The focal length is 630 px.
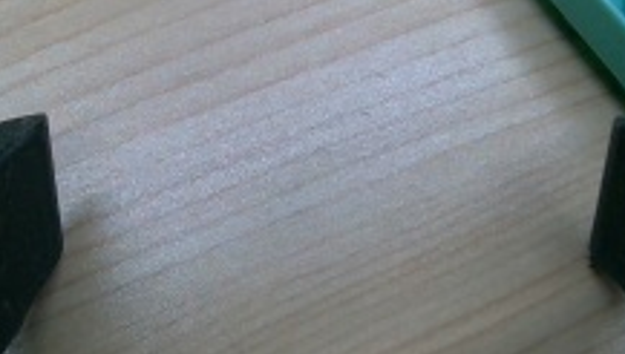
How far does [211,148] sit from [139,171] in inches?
0.50

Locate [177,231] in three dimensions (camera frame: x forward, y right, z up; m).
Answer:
(0.101, -0.022, -0.009)

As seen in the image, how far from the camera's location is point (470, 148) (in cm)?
11.0

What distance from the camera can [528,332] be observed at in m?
0.099

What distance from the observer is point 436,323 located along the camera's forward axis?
0.098m

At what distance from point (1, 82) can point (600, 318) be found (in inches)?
4.21

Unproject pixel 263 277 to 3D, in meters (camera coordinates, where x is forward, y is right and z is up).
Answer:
(0.099, -0.008, -0.015)

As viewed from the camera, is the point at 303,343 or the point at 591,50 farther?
the point at 591,50

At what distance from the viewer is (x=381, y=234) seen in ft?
0.338

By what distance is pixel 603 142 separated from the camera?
4.42 inches

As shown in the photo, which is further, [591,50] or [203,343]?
[591,50]

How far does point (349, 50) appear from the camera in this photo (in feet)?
0.379

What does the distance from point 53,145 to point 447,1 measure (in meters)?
0.078

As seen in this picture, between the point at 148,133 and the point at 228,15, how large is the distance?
28mm

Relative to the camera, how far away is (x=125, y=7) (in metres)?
0.116

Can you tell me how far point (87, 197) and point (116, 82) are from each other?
2.2 cm

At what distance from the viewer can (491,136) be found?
0.111 meters

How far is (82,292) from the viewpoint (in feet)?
0.314

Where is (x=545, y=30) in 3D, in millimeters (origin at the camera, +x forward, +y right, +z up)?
(121, 44, 28)
